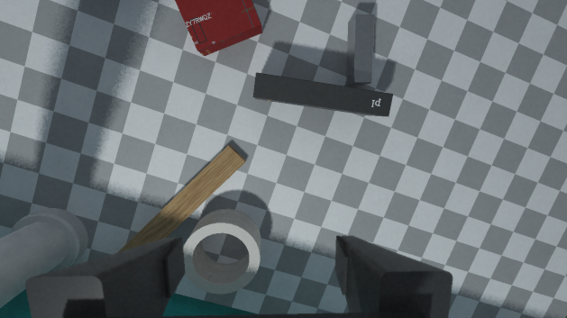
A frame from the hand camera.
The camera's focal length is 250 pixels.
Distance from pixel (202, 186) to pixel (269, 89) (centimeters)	17.3
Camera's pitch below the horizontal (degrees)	78
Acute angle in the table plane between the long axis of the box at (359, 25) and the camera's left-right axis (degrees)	89
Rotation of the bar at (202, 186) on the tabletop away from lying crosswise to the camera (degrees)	44
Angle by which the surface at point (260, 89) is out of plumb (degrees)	90
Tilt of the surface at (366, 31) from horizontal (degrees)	0
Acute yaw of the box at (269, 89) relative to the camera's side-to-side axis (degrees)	8
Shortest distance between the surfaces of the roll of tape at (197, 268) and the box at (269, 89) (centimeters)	16.8
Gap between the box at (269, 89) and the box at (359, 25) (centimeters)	1.0
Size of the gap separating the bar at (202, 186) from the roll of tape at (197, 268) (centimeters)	1.7
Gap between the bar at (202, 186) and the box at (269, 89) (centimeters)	7.5
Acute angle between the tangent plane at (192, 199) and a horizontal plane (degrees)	0
